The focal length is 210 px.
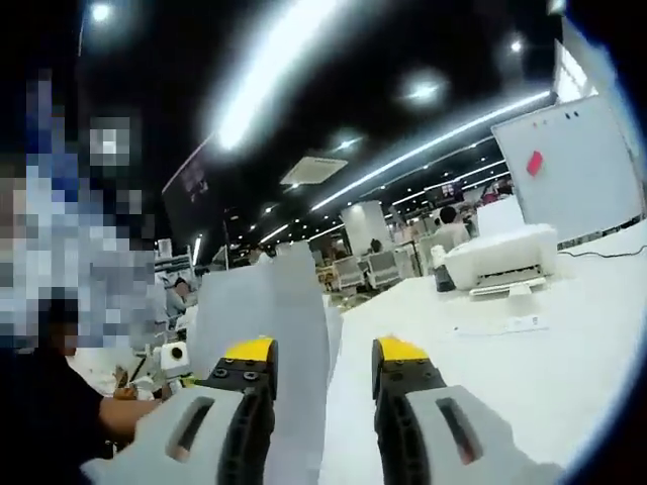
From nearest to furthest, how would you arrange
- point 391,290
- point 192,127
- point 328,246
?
point 391,290, point 192,127, point 328,246

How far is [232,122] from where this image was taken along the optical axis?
5.914ft

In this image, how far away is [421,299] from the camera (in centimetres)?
72.8

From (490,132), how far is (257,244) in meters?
6.509

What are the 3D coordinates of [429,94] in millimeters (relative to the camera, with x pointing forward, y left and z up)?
(2223, -1520, 2192)

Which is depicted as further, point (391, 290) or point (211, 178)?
point (391, 290)

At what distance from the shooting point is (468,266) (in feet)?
1.934

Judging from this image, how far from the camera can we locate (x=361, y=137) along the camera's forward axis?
3.159 m

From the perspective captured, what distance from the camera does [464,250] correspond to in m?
0.624

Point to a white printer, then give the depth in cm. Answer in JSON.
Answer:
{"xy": [500, 258], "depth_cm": 50.4}

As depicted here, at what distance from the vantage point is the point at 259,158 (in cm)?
299.8

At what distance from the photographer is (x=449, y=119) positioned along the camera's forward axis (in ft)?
9.279

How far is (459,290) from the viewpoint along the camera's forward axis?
0.649 metres

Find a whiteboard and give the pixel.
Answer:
[576,167]

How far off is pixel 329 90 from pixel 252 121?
101.2 centimetres

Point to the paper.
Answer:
(288, 303)

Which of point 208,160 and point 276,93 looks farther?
point 276,93

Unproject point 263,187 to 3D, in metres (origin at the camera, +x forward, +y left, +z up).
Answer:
(3.943, 1.189, 1.139)

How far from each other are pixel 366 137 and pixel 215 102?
242.9cm

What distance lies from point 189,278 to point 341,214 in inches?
160.80
